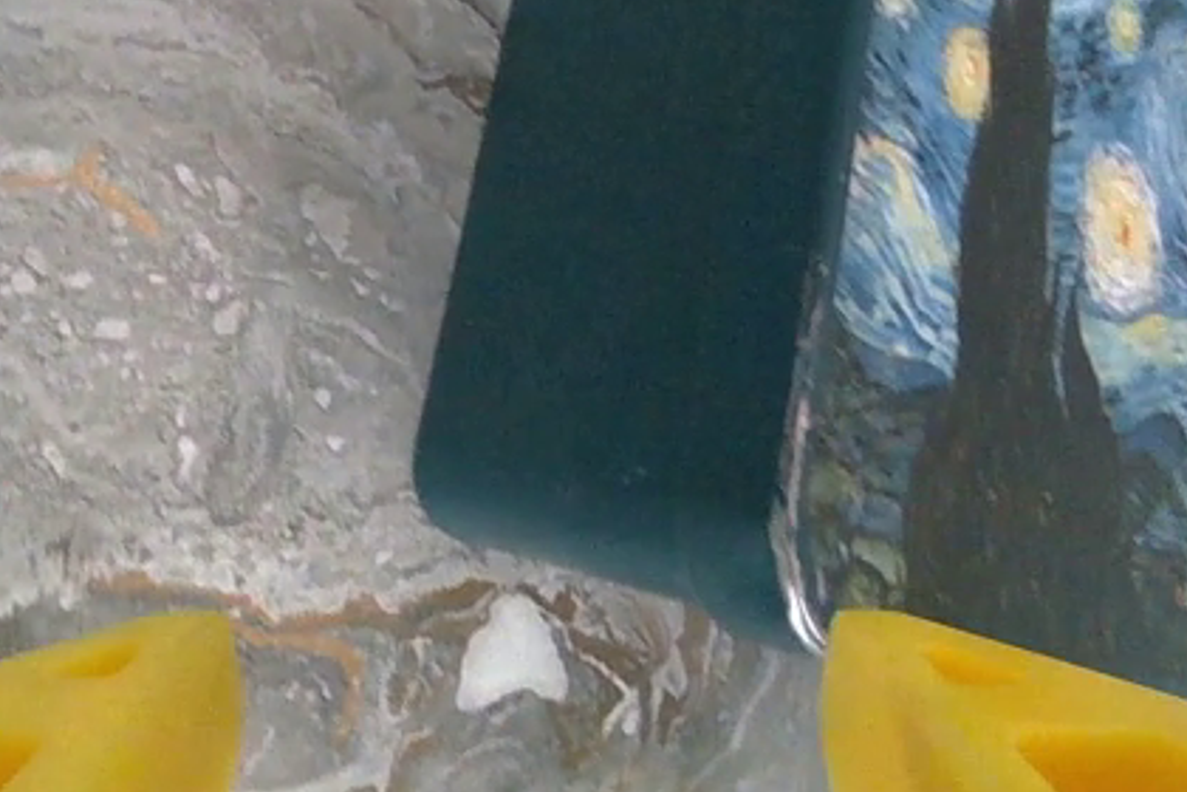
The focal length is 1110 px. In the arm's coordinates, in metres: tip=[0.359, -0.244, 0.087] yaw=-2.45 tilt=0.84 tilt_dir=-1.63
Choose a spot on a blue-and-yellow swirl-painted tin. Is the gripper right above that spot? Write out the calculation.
Blue-and-yellow swirl-painted tin: at (931, 255)
Spot straight below the gripper: (207, 570)
Offset right in the picture: about 0.052 m
Offset up in the picture: about 0.039 m
Picture right, in the arm's axes = (cos(yaw), sin(yaw)) = (cos(-2.45), sin(-2.45)) = (-0.770, -0.638)
Picture up, in the arm's axes = (-sin(yaw), cos(yaw)) = (0.638, -0.770)
Move = offset right * picture right + offset up * picture up = 0.052 * (-0.770, -0.638) + 0.039 * (0.638, -0.770) = (-0.015, -0.063) m
Goal = tip + move = (0.359, -0.244) + (-0.015, -0.063) = (0.344, -0.307) m
Distance to move = sqrt((-0.015)^2 + (-0.063)^2) = 0.065 m
Lined up (within 0.02 m)? 0.065 >= 0.02, so no
